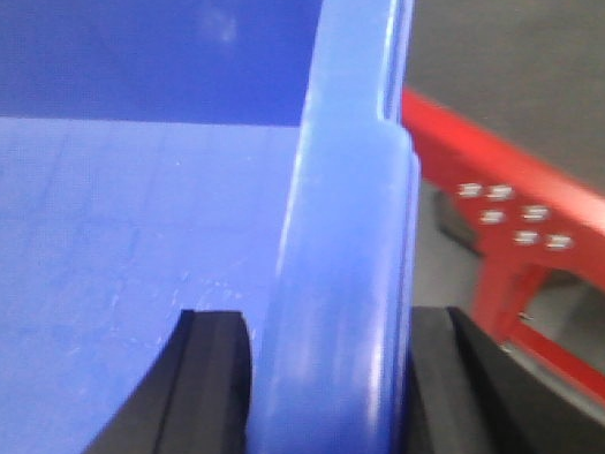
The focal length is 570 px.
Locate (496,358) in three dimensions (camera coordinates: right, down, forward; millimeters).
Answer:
(30, 20, 90)

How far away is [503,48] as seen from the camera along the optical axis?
0.595 m

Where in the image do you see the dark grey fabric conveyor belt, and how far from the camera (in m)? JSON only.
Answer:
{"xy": [543, 38], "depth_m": 0.593}

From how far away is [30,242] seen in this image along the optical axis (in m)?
0.303

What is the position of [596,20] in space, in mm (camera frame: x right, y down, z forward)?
(311, -219, 591)

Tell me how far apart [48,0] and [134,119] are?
88 mm

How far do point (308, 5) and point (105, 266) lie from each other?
0.526 ft

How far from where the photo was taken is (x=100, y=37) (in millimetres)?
253

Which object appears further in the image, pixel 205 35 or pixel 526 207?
pixel 526 207

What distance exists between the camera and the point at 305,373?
89 mm

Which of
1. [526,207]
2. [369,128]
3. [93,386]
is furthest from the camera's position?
[526,207]

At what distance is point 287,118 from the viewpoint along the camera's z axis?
11.55 inches

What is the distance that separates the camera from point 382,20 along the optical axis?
11.6 centimetres

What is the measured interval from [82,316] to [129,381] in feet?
0.135

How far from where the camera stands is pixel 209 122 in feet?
1.008

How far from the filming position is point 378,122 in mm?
108

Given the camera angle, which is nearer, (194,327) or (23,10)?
(194,327)
